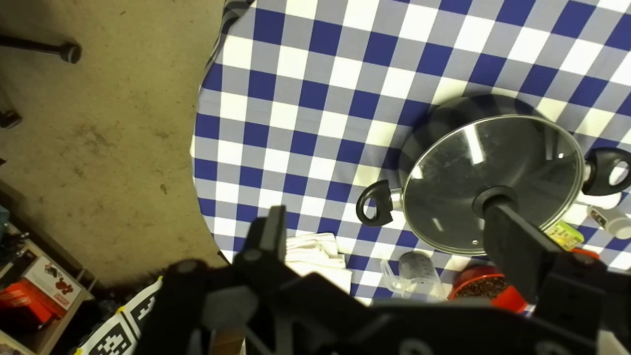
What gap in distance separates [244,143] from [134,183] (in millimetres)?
1202

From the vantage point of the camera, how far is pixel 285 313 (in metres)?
0.093

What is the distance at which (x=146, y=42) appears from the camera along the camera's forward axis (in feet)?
4.124

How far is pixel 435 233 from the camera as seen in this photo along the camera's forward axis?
0.587 m

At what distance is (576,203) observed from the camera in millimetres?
669

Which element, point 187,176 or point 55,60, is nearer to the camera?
point 55,60

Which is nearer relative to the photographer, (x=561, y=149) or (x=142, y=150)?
(x=561, y=149)

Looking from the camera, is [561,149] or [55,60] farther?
[55,60]

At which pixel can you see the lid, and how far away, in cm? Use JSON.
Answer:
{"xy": [453, 197], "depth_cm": 55.1}

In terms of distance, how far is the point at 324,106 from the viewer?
578 mm

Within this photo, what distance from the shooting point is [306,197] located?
68.3cm

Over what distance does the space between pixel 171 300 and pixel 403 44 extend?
0.507 metres

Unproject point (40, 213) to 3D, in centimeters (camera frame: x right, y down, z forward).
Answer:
(-130.6, 16.9, 172.0)

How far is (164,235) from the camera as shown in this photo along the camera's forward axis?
179.3 centimetres

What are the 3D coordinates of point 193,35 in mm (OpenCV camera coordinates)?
(-418, -489, 1241)

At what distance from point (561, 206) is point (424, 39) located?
0.327m

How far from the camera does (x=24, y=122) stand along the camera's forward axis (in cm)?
144.0

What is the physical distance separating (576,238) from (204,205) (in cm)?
71.1
